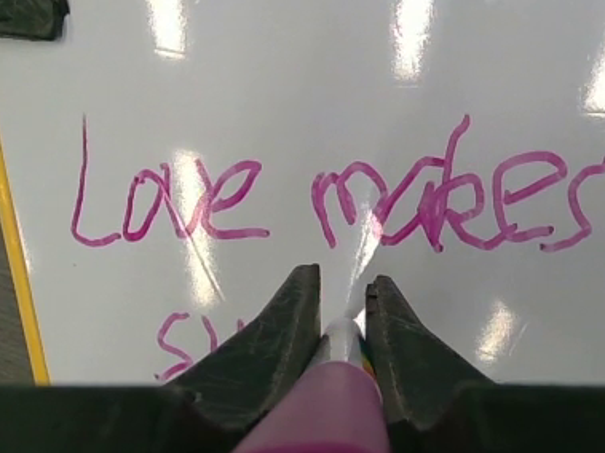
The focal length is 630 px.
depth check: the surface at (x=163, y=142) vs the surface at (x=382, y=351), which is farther The surface at (x=163, y=142)
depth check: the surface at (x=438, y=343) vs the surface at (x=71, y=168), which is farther The surface at (x=71, y=168)
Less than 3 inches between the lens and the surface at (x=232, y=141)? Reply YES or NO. NO
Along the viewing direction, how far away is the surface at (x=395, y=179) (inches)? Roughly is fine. 7 inches
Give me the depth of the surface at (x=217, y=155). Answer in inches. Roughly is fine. 8 inches
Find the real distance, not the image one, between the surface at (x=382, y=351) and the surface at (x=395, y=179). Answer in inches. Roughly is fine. 4 inches
